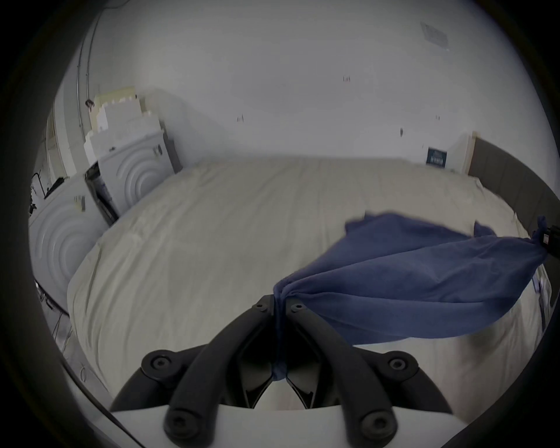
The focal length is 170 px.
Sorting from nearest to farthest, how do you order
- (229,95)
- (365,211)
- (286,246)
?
(286,246)
(365,211)
(229,95)

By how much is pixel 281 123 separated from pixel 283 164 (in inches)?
12.18

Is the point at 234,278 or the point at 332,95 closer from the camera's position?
the point at 234,278

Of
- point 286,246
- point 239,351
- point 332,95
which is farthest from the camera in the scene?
point 332,95

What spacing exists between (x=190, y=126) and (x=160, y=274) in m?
1.116

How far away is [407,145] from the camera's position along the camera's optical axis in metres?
0.730

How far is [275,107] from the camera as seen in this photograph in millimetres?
793

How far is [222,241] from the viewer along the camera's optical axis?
1.178ft

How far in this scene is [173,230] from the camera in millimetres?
414

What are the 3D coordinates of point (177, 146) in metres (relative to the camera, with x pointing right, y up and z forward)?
(-0.822, 0.624, 1.055)

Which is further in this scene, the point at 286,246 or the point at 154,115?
the point at 154,115

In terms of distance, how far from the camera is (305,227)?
366mm

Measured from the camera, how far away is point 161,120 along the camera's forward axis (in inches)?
36.37

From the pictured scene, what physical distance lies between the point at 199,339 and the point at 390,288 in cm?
29.8

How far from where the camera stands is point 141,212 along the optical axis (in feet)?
1.804

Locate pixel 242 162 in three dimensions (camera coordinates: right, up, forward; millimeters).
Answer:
(-209, 341, 857)

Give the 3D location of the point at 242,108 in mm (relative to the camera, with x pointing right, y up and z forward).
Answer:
(-231, 703, 826)

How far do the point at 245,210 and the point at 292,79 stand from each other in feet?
2.633

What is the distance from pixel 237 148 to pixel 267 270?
96.0cm

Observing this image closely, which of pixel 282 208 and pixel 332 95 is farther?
pixel 332 95

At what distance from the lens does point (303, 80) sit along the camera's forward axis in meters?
0.665

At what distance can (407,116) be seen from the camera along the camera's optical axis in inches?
24.59

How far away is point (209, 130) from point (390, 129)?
1145 mm
